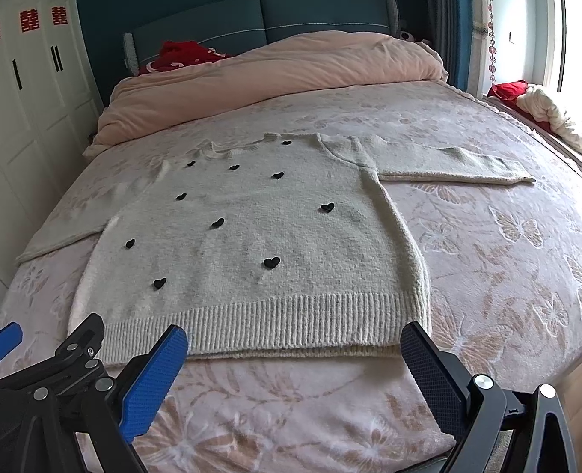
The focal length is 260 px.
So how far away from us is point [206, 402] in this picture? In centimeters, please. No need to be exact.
21 cm
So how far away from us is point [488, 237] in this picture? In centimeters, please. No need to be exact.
32 cm
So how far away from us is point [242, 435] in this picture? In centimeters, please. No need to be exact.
18 cm
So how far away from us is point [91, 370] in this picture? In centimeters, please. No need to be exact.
7 cm
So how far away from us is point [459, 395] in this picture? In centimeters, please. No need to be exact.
6 cm
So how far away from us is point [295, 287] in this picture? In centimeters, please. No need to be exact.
29 cm
